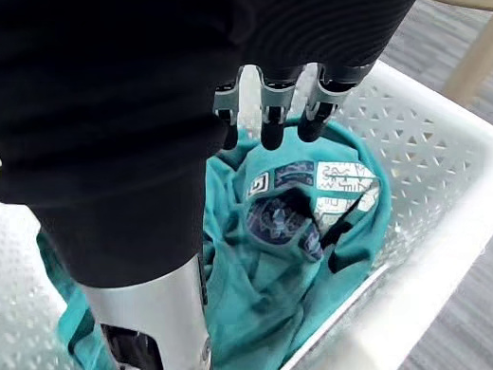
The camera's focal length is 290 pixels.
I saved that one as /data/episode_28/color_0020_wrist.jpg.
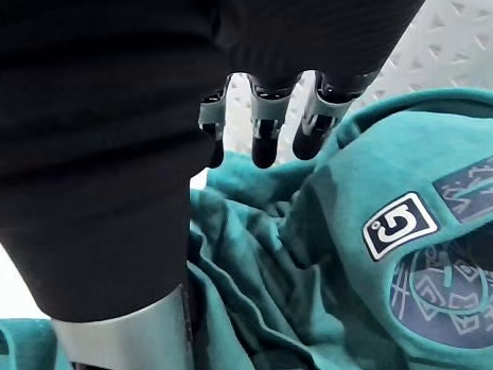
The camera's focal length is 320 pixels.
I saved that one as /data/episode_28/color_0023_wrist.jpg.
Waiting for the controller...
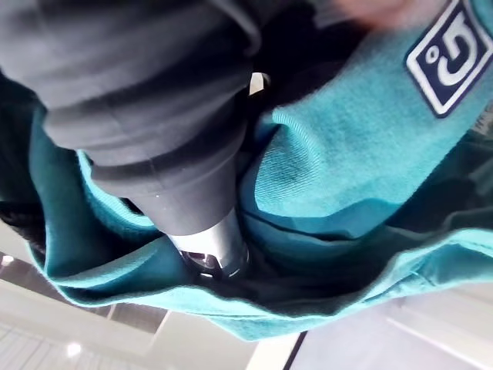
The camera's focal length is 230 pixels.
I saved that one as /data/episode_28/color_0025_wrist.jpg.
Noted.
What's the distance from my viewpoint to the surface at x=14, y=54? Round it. About 4 cm
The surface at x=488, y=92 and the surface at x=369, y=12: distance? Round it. About 4 cm
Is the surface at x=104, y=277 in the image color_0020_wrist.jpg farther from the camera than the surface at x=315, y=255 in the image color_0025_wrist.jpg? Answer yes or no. No
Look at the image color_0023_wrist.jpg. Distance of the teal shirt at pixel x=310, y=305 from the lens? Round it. About 13 cm
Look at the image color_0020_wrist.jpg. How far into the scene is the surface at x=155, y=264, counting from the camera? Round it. About 6 cm
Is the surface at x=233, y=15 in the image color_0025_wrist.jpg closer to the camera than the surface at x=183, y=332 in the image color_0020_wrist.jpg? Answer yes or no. Yes
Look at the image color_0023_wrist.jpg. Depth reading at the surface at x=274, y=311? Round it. About 12 cm
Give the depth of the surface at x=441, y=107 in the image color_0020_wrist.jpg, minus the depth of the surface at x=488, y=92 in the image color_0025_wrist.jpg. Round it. 11 cm
